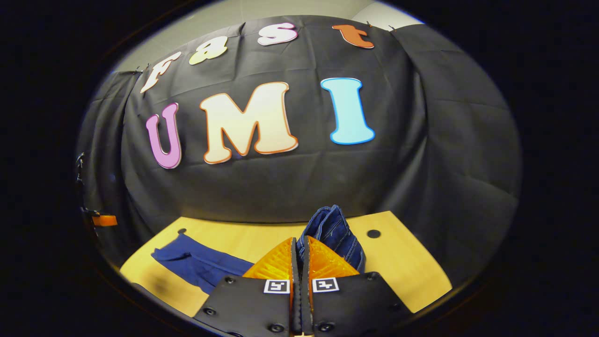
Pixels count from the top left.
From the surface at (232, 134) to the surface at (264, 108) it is 0.17 m.
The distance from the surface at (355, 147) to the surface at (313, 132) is 0.19 m.
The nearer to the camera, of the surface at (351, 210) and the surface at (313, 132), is the surface at (313, 132).
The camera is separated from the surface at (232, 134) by 0.55 m.
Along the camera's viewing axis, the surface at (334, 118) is 0.56 m out.
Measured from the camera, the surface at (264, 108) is 0.54 m away.
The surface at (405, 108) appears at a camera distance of 0.57 m.
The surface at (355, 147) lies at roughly 0.58 m from the camera.
